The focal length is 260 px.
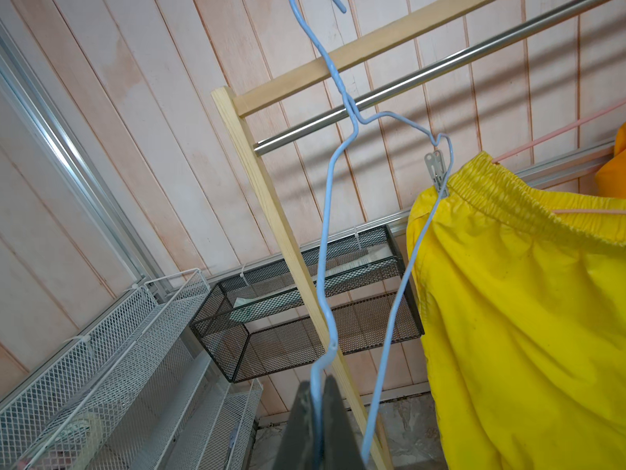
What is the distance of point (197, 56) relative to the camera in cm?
37.8

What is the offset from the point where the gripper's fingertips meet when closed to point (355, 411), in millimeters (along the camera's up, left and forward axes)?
(-139, -48, 206)

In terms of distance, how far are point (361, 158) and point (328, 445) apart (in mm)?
411

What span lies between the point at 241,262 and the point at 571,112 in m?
0.58

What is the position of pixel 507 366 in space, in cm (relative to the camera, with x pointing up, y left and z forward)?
(-16.6, -26.1, 34.5)

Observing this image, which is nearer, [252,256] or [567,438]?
[567,438]

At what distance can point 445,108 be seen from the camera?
39.8 cm

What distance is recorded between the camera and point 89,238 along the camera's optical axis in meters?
0.46

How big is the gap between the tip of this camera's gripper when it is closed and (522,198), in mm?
264

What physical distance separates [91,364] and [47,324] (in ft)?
0.29

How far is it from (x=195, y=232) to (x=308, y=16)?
359mm

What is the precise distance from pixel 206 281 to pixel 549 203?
49.9 centimetres

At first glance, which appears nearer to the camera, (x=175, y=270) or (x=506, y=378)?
(x=506, y=378)

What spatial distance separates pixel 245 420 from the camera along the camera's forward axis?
0.50 m

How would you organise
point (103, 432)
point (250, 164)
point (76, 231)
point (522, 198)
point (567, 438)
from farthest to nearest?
point (76, 231), point (567, 438), point (103, 432), point (522, 198), point (250, 164)

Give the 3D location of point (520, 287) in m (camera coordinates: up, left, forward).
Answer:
(-0.059, -0.250, 0.310)

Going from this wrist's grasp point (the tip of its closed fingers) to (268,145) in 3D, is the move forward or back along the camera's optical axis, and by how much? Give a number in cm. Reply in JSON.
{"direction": "forward", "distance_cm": 10.6}

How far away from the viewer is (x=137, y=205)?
1.512 feet

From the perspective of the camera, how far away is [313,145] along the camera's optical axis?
419 millimetres

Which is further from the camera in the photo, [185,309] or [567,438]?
[185,309]

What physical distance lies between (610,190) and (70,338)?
2.572 feet

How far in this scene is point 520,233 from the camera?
11.28 inches

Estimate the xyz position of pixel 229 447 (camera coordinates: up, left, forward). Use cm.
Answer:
(-36.5, 15.3, 47.9)

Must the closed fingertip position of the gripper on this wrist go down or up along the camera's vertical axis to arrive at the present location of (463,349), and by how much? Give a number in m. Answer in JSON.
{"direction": "down", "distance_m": 0.093}

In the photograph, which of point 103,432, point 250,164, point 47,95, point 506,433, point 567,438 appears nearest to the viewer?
point 250,164

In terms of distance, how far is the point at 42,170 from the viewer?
41.5 cm

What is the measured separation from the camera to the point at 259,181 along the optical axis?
0.675 ft
